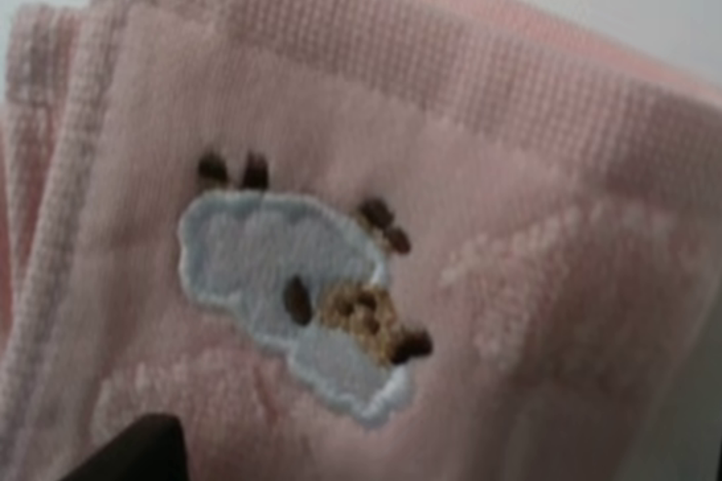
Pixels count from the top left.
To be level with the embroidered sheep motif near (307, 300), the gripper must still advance 1.1 cm.
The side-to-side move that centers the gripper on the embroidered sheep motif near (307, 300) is 2.0 cm to the left.
